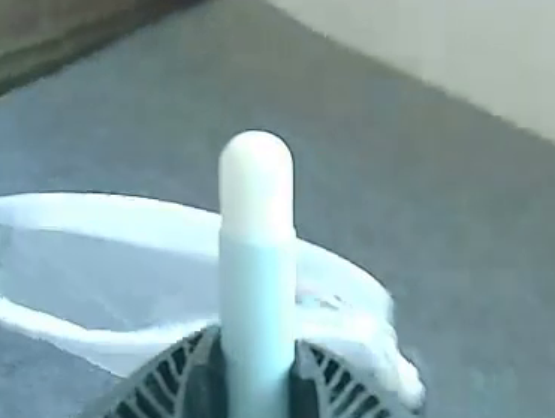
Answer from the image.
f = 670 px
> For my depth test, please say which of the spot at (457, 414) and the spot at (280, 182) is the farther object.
I'd go with the spot at (457, 414).
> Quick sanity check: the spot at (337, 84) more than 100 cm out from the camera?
Nope.
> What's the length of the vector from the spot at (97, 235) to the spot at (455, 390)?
Best guess: 23.4 cm.
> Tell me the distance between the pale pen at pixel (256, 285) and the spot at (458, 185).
That's roughly 38.6 cm.
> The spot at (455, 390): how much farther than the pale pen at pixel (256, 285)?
The spot at (455, 390) sits 24.6 cm further back.
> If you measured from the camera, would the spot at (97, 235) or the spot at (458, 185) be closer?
The spot at (97, 235), it seems.
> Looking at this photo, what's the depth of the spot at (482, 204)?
That's 46.4 cm.
